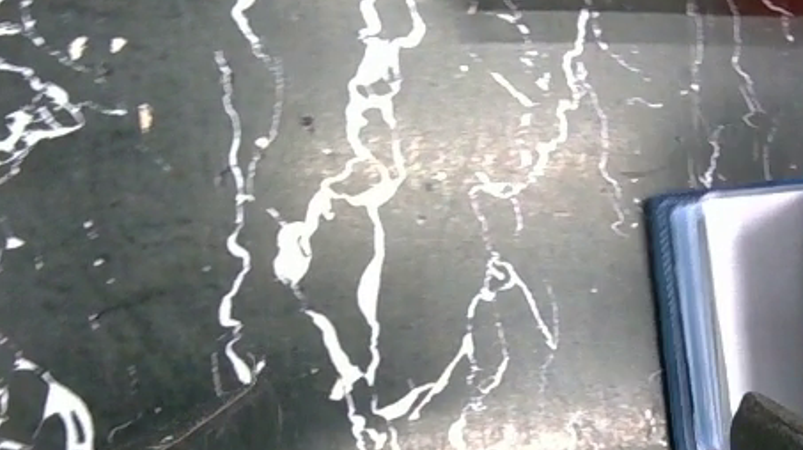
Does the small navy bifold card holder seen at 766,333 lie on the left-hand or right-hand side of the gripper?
Right.
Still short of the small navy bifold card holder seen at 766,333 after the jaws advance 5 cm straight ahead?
Yes.
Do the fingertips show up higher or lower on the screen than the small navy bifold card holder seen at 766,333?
Lower.
